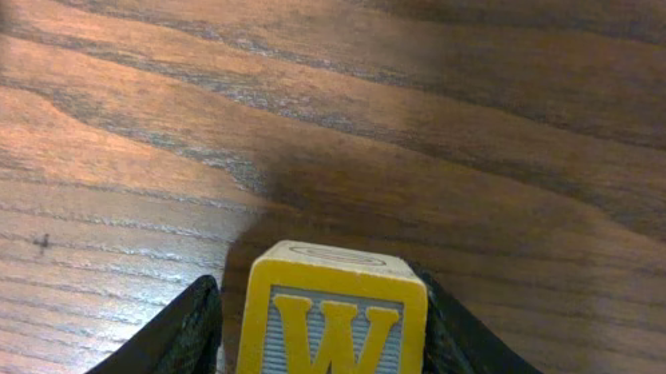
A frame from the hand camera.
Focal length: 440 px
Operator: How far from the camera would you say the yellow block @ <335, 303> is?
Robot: About 7.0cm from the camera.
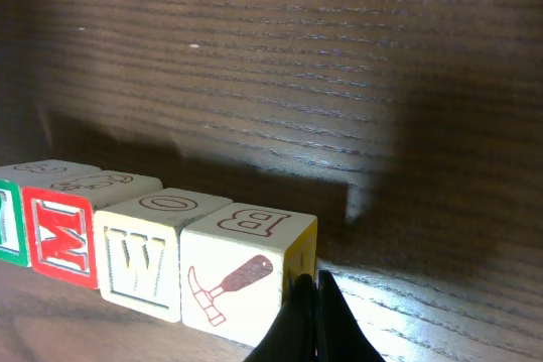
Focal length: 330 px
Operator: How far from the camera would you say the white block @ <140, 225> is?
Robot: About 8.8cm from the camera.
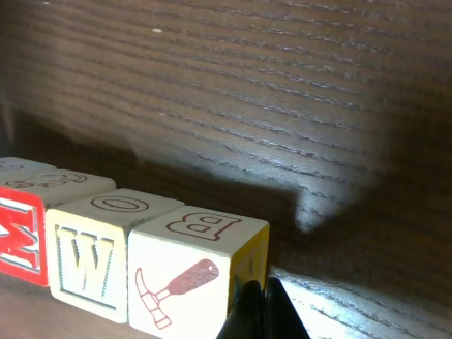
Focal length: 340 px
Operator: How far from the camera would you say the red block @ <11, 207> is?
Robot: About 10.0cm from the camera.
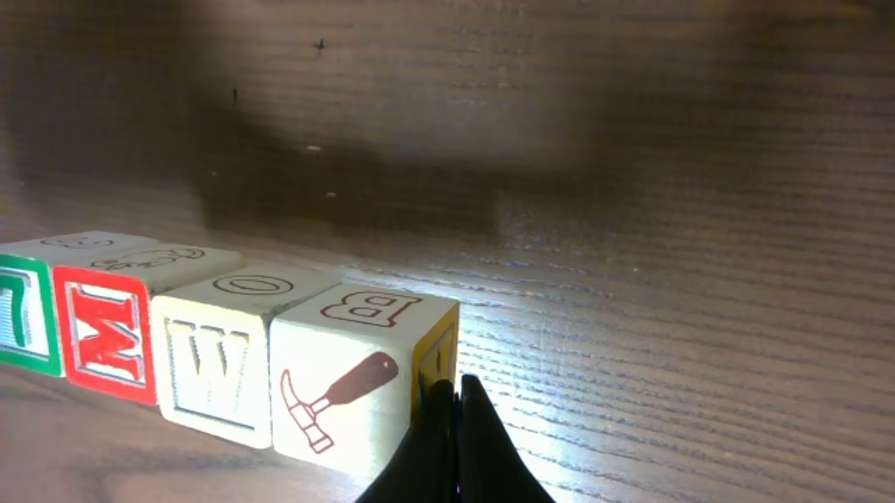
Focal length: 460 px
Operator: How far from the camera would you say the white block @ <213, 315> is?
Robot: About 9.0cm from the camera.
